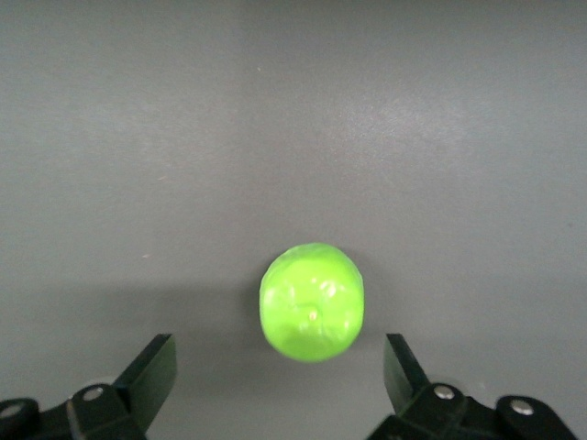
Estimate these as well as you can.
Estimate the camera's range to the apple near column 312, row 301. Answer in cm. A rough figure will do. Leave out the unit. 21
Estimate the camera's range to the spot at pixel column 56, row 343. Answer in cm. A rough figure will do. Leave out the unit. 28
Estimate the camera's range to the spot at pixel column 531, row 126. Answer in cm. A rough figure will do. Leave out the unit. 28
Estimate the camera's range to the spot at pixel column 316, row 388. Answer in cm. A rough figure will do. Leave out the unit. 28
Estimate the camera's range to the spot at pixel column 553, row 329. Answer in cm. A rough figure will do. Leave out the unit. 28
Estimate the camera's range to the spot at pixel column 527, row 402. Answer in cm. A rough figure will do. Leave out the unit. 10
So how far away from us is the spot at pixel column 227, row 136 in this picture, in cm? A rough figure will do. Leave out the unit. 28
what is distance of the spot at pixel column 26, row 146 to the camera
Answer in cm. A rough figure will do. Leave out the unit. 28
